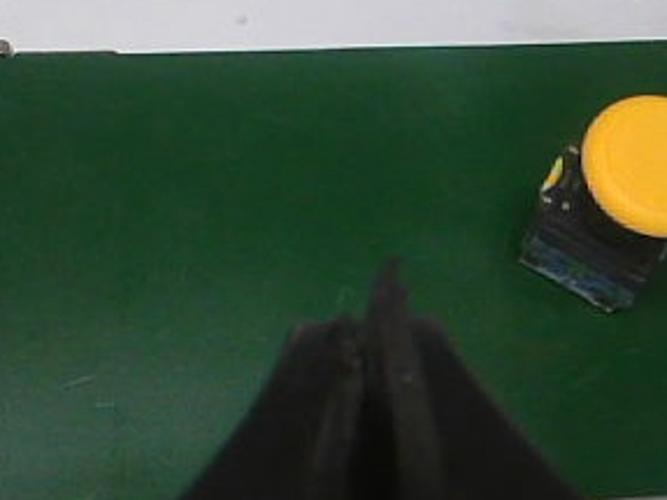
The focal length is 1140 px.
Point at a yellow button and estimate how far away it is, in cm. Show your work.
Position in the image: (658, 163)
Edges: (656, 96), (656, 236)
Apparent span = 236 - 96 = 140 px
Physical span ≈ 3.8 cm
Distance = focal length · physical span / apparent span = 1140 · 3.8 / 140 = 30.9 cm
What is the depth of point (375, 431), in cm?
10.7
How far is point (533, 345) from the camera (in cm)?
34.4
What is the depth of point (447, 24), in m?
0.462
